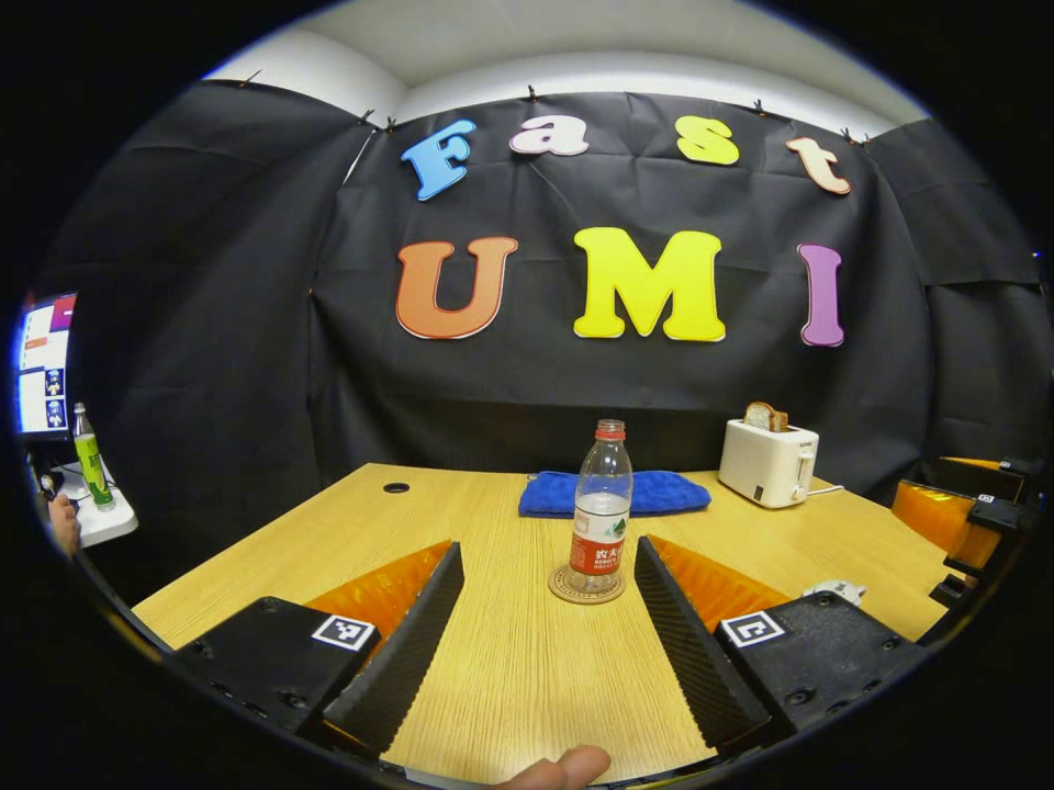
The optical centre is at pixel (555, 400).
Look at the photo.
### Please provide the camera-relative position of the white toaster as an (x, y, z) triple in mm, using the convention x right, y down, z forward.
(389, 125, 538)

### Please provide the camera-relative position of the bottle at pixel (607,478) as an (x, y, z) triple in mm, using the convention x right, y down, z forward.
(52, 89, 330)

